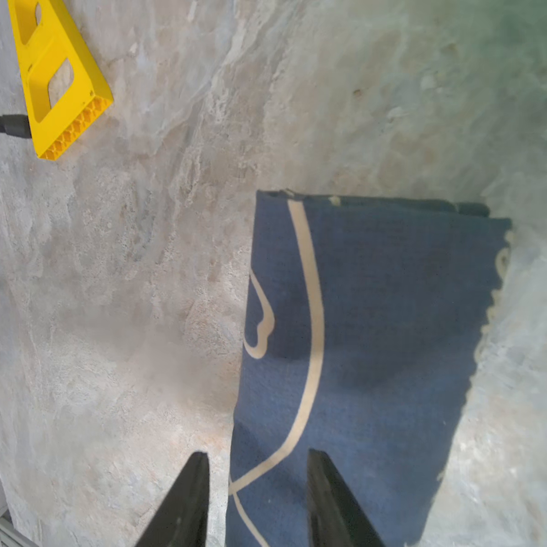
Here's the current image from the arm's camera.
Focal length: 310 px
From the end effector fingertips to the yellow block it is 327 mm.
